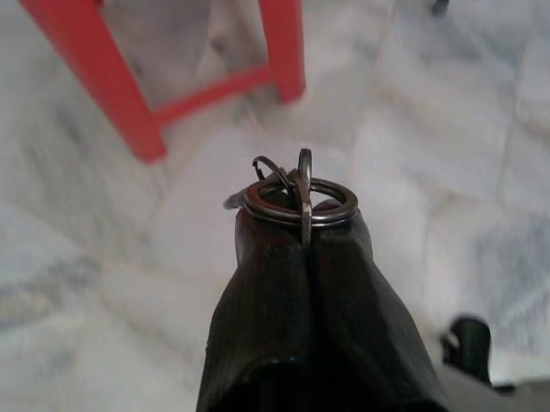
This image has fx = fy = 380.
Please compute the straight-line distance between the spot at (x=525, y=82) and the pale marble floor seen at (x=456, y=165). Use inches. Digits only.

9.2

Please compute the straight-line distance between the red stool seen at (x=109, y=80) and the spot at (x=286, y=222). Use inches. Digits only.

18.0

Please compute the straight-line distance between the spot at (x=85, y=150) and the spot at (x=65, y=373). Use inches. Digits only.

16.0

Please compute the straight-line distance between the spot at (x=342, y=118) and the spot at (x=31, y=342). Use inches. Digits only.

27.5

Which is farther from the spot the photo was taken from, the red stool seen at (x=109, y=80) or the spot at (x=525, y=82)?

spot at (x=525, y=82)

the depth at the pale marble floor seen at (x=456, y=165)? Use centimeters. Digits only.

72.1

